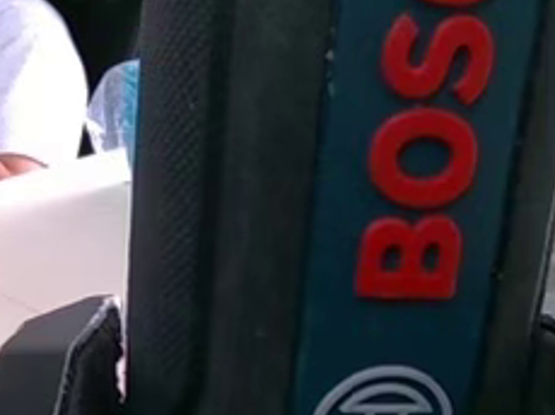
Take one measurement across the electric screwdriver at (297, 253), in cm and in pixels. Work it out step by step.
Physical span ≈ 3.2 cm
Edge pixels: (130, 243), (545, 269)
Span in the image = √((545 − 130)² + (269 − 243)²) = 416 px
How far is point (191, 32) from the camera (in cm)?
6.8
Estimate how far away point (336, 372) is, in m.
0.070
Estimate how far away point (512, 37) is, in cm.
6.5
